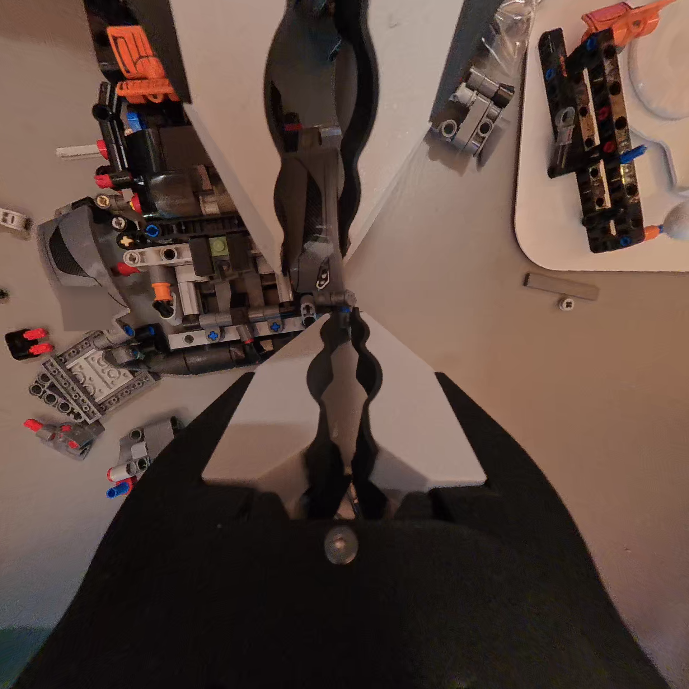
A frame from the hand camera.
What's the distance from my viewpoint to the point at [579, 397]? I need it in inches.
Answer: Roughly 7.5 inches from the viewpoint.
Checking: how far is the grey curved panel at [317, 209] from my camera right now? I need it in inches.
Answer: I'd estimate 4.6 inches.
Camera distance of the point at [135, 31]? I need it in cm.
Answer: Estimated at 11.2 centimetres.
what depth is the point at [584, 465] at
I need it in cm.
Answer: About 19.7 centimetres from the camera.
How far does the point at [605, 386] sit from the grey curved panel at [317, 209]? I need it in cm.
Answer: Roughly 21.5 centimetres in a straight line.
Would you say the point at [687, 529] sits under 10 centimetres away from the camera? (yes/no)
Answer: No
